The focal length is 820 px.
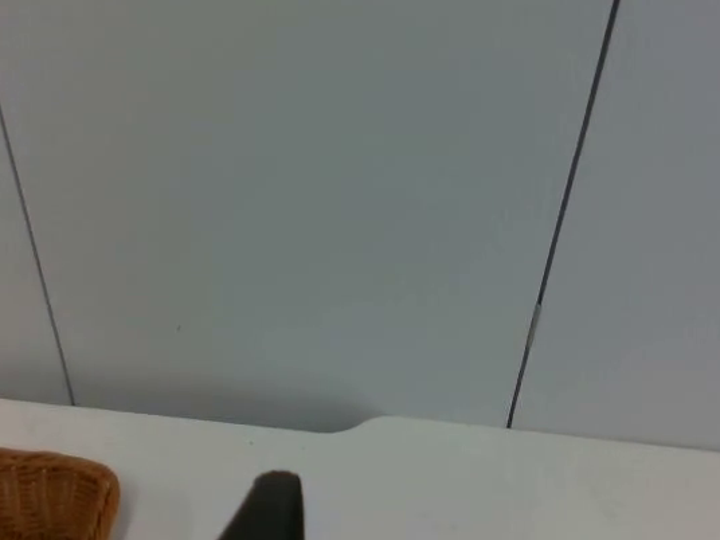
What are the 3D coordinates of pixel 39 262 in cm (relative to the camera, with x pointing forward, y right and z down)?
(66.6, -26.1, -0.6)

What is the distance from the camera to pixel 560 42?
0.51 m

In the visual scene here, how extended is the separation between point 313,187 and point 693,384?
13.90 inches

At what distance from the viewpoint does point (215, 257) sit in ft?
2.11

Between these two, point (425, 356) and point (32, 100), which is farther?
point (425, 356)

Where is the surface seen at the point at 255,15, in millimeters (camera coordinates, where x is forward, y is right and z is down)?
(519, -65, -158)

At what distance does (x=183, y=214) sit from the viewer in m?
0.62

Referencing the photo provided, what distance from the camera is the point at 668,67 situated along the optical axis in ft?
1.68

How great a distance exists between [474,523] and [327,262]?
23.9cm

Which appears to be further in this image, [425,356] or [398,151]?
[425,356]

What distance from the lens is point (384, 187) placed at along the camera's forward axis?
0.59m

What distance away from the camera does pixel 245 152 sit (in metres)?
0.58

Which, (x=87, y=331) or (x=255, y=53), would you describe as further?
(x=87, y=331)

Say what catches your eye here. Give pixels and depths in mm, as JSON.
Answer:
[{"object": "basket", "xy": [10, 513], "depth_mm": 609}]

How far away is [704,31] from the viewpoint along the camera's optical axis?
49.7cm

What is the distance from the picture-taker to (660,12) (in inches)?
19.42

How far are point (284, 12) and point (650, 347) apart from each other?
0.38 meters

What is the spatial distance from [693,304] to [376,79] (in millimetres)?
295
